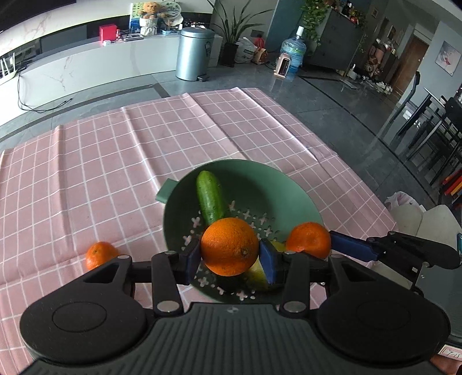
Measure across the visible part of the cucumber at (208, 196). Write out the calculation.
True size ≈ 3.1 cm
Edges: (198, 200), (222, 192)
Size in the image = sqrt((222 - 198)^2 + (200 - 192)^2) = 25 px
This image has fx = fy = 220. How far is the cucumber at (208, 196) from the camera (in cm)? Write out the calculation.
Depth = focal length * true size / size in the image = 220 * 3.1 / 25 = 27.3 cm
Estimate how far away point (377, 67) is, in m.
3.414
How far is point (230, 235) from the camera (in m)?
0.136
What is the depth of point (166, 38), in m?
1.257
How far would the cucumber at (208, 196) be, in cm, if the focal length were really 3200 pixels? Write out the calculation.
Depth = focal length * true size / size in the image = 3200 * 3.1 / 25 = 396.8 cm
